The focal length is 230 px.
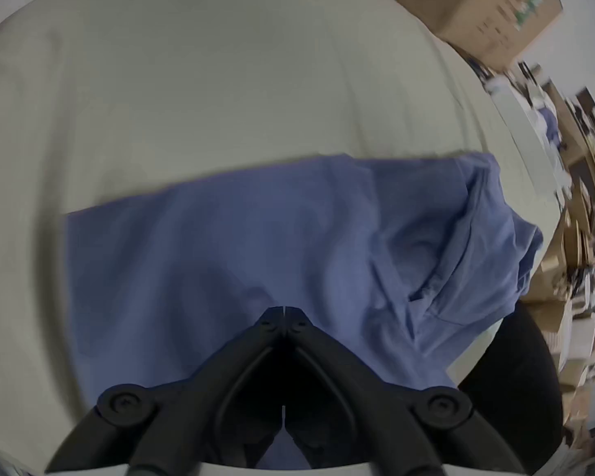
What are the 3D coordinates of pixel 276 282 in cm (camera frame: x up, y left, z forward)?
(-2.6, 1.2, 13.4)

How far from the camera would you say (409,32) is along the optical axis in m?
0.303

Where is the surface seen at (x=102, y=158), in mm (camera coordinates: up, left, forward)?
(50, 133, 114)

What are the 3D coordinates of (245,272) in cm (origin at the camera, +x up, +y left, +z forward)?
(-2.0, 2.9, 12.9)

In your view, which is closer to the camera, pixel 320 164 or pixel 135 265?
pixel 135 265

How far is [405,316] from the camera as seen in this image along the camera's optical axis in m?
0.154

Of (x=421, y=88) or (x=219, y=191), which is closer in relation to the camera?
(x=219, y=191)

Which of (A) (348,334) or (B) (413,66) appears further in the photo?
(B) (413,66)

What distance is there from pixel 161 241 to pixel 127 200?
0.035m

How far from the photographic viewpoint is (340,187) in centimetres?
15.8

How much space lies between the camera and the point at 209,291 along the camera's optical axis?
0.404 ft

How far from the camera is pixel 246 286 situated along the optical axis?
129 mm

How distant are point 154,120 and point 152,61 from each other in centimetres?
7.6

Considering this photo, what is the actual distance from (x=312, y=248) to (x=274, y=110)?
0.359 ft

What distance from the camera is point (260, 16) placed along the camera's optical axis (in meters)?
0.187

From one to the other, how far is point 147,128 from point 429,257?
0.775 ft

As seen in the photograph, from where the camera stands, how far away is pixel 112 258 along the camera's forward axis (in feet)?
0.339

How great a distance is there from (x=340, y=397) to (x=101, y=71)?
276mm

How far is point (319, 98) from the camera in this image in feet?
0.580

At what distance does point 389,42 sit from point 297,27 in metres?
0.162

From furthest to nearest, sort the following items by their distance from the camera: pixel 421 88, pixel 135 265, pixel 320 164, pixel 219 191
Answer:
pixel 421 88, pixel 320 164, pixel 219 191, pixel 135 265

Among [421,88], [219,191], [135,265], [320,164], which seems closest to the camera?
[135,265]

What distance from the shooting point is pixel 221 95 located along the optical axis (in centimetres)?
15.0
